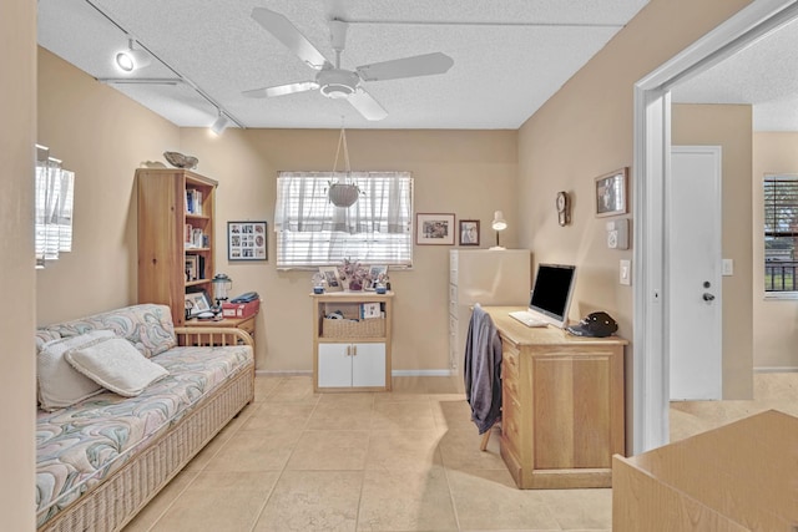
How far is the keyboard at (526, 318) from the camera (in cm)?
297.7
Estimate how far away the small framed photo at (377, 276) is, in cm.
420.9
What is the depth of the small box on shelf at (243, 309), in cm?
389.6
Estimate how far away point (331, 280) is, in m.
4.195
